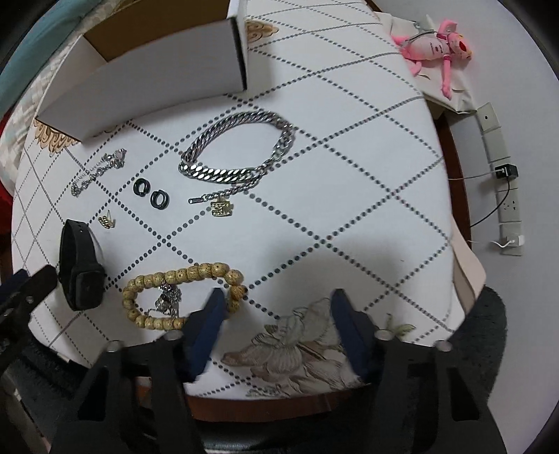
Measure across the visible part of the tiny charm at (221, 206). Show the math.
Physical span ≈ 1.5 cm
Endpoints: (210, 206), (232, 206)
Span in pixels = 232 - 210 = 22 px
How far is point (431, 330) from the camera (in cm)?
13.6
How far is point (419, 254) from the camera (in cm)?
13.6
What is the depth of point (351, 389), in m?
0.137
